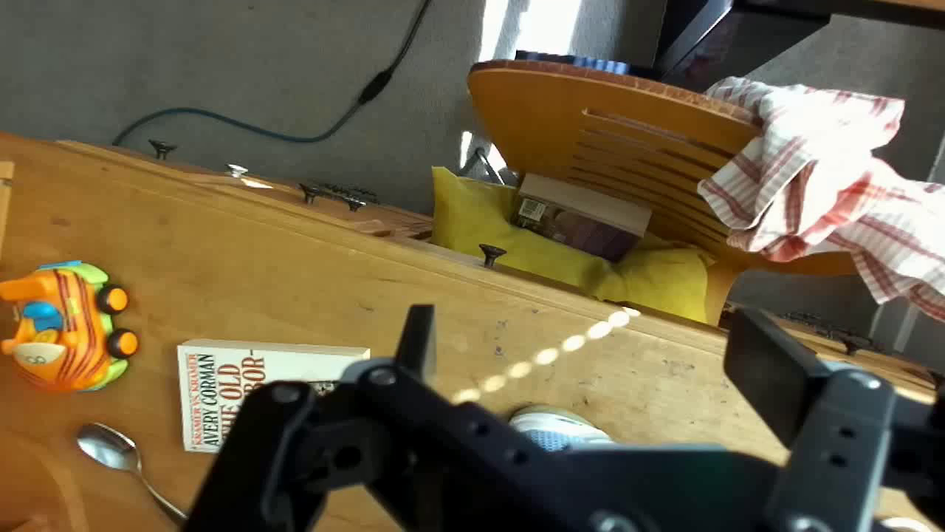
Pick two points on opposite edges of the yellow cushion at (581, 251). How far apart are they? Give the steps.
Real size ≈ 37.3 cm
Opposite edges: (435, 203), (705, 293)
Size in the image = √((705 − 435)² + (293 − 203)²) = 285 px
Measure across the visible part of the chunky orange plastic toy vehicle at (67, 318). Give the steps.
Real size ≈ 11.7 cm
Opposite edges: (66, 262), (70, 390)
Size in the image = √((70 − 66)² + (390 − 262)²) = 128 px
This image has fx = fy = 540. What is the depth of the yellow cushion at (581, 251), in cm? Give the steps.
Distance = focal length × real size / size in the image = 540 × 37.3 / 285 = 70.7 cm
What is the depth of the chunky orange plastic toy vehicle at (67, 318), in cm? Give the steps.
Distance = focal length × real size / size in the image = 540 × 11.7 / 128 = 49.4 cm
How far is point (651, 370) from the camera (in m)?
0.487
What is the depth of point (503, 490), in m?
0.078
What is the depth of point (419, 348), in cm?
13.0
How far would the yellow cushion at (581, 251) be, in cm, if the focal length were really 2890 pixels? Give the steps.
Distance = focal length × real size / size in the image = 2890 × 37.3 / 285 = 378.2 cm
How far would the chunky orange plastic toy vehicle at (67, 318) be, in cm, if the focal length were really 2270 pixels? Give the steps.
Distance = focal length × real size / size in the image = 2270 × 11.7 / 128 = 207.5 cm
